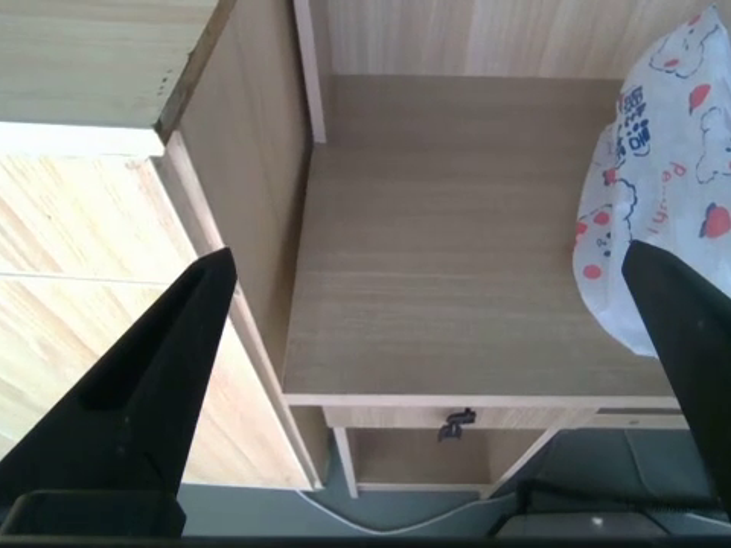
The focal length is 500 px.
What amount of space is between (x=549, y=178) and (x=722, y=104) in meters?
0.19

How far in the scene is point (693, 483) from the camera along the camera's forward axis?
3.549 ft

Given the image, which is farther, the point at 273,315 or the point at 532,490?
the point at 532,490

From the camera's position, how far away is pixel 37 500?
0.07 metres

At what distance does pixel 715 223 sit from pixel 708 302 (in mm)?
376

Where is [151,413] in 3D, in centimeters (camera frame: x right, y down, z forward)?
(-3.6, 2.4, 8.7)

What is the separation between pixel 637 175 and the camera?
1.589 ft

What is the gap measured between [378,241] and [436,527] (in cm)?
75.3

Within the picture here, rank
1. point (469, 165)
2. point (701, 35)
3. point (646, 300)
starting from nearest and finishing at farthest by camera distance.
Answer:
point (646, 300), point (701, 35), point (469, 165)

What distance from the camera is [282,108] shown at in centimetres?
51.6

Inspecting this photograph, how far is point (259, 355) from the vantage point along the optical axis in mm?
508

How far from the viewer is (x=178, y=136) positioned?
29.2 cm

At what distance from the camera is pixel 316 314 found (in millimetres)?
500

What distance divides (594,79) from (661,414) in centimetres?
46.6

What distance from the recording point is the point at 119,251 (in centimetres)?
35.9

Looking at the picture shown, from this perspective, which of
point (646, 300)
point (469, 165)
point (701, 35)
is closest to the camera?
point (646, 300)

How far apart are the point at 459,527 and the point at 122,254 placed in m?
0.94

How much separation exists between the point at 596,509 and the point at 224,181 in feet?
3.46

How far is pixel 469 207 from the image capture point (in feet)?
1.90

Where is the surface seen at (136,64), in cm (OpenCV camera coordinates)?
(-13.2, -12.0, 29.8)

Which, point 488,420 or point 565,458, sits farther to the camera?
point 565,458

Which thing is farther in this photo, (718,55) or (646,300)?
(718,55)

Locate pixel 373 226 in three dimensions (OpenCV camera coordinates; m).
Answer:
(0.008, -0.052, 0.563)
